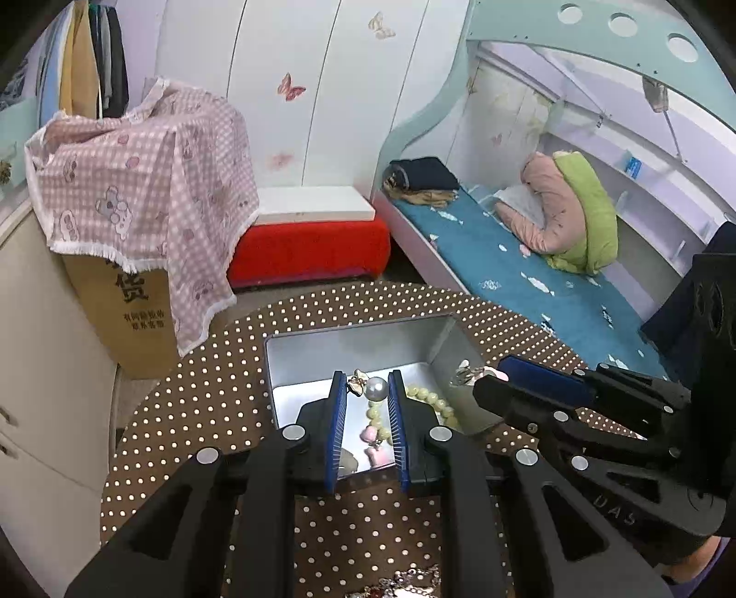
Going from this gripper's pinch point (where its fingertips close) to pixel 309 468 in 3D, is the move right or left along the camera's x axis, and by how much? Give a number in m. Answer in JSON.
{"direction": "left", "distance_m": 0.017}

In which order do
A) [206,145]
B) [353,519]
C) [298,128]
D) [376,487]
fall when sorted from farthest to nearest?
1. [298,128]
2. [206,145]
3. [376,487]
4. [353,519]

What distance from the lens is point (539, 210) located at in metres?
1.203

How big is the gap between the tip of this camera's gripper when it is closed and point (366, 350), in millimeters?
83

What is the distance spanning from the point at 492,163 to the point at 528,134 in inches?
15.15

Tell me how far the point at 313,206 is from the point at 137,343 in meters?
0.880

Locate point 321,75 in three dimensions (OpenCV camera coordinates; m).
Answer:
(-0.213, -1.035, 0.934)

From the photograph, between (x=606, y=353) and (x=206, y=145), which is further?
(x=606, y=353)

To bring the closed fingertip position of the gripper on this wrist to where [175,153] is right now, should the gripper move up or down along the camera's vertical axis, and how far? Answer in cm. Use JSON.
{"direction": "up", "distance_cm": 34.2}

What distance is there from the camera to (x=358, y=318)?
29.0 centimetres

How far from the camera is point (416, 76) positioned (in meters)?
1.048

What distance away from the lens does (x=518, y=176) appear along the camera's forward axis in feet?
5.533

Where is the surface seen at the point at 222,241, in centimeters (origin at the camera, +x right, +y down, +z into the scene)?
(-43.7, -19.9, 74.9)

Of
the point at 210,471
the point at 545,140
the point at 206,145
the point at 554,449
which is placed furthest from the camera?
the point at 545,140

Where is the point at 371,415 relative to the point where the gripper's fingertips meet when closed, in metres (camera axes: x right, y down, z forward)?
(0.002, 0.048, 0.080)

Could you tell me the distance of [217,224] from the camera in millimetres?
740

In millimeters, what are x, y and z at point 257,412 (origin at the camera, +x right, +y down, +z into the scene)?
(-87, 80, 197)

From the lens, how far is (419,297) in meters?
0.332

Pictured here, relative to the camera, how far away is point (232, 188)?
86.7 cm

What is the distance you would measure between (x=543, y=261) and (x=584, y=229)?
0.908 ft

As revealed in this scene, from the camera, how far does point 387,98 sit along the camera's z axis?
110.9 cm

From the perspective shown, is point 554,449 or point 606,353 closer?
point 554,449

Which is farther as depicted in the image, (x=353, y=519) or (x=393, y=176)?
(x=393, y=176)

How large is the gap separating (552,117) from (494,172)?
26.84 inches

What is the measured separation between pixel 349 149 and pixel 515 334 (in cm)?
128.6

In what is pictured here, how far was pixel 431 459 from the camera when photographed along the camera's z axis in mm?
72

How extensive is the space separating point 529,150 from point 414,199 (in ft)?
3.740
